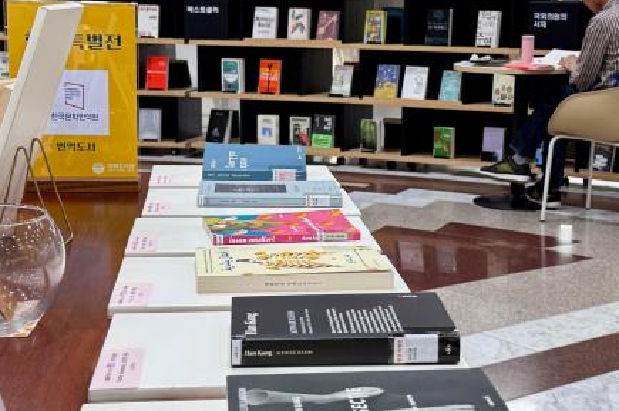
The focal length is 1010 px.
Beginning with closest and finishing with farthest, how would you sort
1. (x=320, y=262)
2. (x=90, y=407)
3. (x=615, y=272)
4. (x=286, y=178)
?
(x=90, y=407) → (x=320, y=262) → (x=286, y=178) → (x=615, y=272)

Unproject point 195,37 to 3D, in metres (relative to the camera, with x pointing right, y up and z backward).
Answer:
(-0.85, 1.26, -7.58)

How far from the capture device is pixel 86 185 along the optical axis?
2.27 m

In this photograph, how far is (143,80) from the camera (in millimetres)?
7947

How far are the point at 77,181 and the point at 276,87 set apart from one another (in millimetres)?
5314

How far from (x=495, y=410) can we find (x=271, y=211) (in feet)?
3.42

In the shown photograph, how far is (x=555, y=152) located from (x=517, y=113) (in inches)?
13.0

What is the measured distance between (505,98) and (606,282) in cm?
252

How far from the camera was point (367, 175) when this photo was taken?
277 inches

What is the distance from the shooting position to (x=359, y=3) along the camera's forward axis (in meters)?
7.48

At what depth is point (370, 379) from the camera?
109cm

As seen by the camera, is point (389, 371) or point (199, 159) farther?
point (199, 159)

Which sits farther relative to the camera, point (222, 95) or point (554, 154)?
point (222, 95)

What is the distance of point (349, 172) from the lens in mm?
7146

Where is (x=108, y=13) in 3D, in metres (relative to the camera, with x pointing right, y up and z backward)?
(-0.44, 0.42, -2.23)

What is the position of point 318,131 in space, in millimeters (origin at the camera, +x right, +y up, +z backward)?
(63, 546, -7449)

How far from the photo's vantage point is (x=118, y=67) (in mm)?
2245

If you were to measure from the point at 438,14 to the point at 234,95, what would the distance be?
165 centimetres

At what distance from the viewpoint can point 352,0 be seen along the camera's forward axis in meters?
7.43

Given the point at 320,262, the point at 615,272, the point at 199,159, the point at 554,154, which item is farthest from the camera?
the point at 199,159

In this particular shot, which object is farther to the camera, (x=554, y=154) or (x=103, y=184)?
(x=554, y=154)

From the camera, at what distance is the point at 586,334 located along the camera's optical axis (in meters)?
3.74

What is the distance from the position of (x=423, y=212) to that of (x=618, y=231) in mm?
1111
